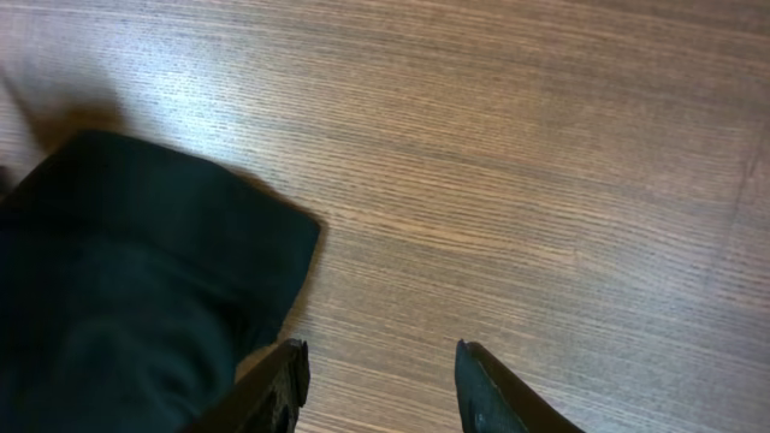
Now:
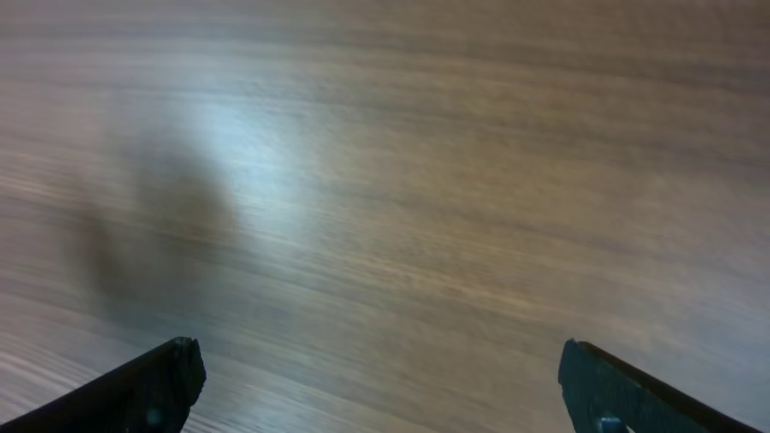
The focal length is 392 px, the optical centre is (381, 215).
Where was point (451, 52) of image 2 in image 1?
out of view
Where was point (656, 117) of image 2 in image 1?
[590, 42]
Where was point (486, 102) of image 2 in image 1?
[419, 24]
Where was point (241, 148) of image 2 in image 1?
[149, 77]
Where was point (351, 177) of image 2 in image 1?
[276, 108]
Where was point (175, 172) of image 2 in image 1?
[72, 105]
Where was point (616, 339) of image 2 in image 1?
[545, 268]
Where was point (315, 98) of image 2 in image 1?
[232, 18]
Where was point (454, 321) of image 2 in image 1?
[387, 258]
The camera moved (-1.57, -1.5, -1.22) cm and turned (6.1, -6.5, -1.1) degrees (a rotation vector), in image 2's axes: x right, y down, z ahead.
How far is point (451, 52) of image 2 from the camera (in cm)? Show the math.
In image 1: out of view, so can't triangulate
Depth by eye ≈ 25.2 cm
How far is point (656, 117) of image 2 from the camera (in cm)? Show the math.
In image 1: (590, 42)
Lens distortion: small
Without the rotation = (590, 42) rotated by (-6.1, 6.5, 1.1) degrees = (644, 84)
Parallax in y = 84 - 117 = -33 px
Pixels from centre = 84 - 215 = -131 px
Depth = (focal length · move down - pixels from centre · move ahead) / parallax = (392 · (-1.5) - (-131) · (-1.22)) / (-33) = (-588 - 159.82) / (-33) = -747.82 / (-33) = 22.7 cm
